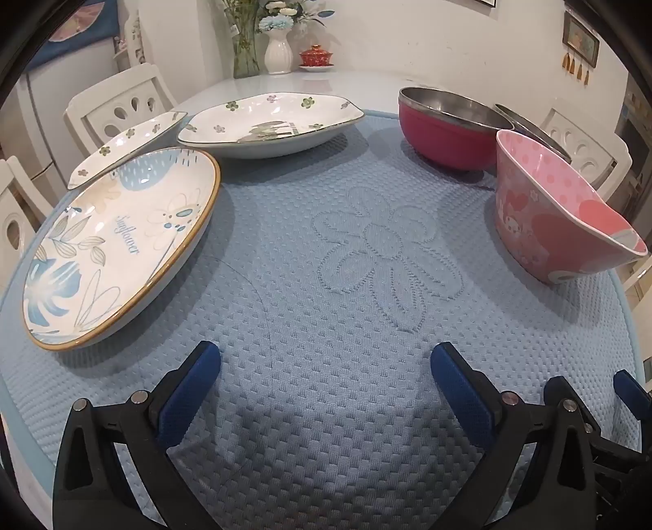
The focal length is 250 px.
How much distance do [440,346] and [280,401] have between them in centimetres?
6.6

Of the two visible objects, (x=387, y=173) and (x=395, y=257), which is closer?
(x=395, y=257)

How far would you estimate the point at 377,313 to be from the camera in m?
0.11

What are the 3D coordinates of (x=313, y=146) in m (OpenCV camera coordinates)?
(-0.008, -0.103, 0.188)

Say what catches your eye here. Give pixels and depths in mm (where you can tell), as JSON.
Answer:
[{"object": "quilted blue mat", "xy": [326, 285], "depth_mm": 116}, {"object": "round sunflower plate", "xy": [122, 245], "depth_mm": 130}, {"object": "red steel-lined bowl", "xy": [444, 134], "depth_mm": 159}, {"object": "pink cartoon bowl", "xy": [558, 217]}]

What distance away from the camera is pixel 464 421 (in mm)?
65

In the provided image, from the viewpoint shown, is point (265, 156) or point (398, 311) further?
point (265, 156)

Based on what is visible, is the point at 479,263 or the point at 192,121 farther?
the point at 192,121

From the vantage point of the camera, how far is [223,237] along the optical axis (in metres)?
0.13

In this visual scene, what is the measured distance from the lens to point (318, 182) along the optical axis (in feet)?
0.55

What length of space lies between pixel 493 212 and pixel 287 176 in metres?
0.16

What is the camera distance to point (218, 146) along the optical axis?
0.16 m

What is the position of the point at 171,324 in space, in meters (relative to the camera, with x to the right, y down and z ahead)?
(-0.072, 0.025, 0.100)

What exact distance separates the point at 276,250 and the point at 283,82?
1.866 feet

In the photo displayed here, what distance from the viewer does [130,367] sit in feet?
0.28

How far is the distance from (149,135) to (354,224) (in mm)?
343

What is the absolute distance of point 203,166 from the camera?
0.15m

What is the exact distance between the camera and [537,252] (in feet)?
0.34
